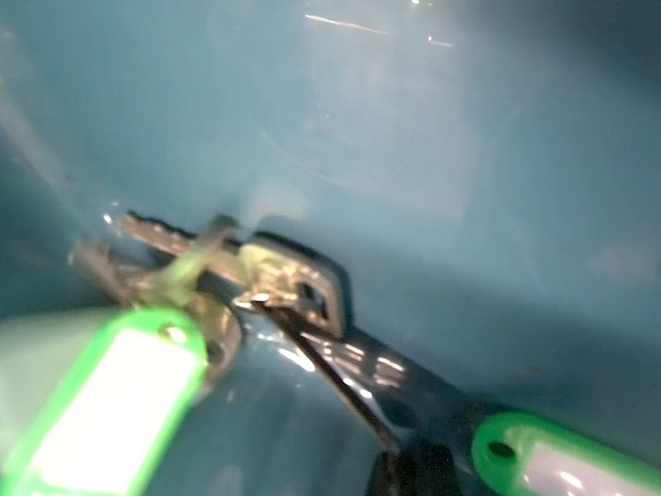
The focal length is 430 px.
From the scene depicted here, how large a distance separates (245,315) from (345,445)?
39 mm

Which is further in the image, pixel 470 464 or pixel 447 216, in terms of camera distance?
pixel 470 464

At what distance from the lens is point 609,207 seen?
57mm

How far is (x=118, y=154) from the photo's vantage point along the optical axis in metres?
0.090

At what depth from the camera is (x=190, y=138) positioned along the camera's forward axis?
3.14 inches

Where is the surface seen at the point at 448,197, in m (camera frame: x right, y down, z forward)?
(0.019, -0.008, 0.067)

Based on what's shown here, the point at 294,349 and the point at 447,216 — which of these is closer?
the point at 447,216

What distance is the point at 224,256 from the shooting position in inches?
3.79

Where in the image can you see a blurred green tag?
[95,425]

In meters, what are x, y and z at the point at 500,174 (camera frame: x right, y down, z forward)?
(0.025, -0.010, 0.061)

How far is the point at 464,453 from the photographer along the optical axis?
9.9cm

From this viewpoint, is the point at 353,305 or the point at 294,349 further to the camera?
the point at 294,349

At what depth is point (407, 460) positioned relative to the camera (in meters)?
0.090

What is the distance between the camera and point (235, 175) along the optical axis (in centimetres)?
8.3

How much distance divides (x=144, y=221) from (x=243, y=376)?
0.043m

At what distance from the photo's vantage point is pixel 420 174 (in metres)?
0.066

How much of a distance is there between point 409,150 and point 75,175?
0.243ft

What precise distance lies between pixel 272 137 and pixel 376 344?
4.8cm
